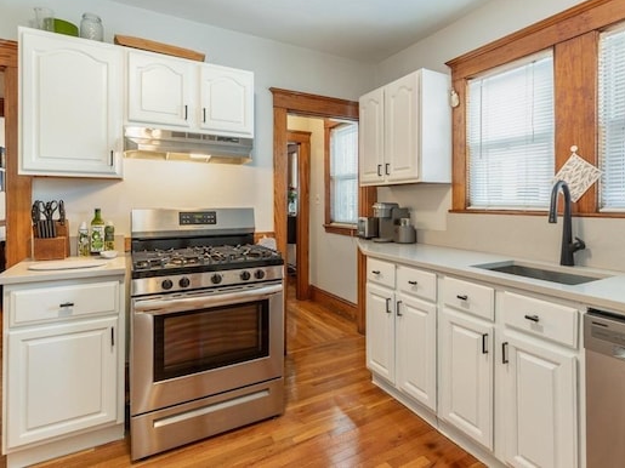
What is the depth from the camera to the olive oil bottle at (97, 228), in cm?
232.0
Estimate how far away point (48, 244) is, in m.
2.156
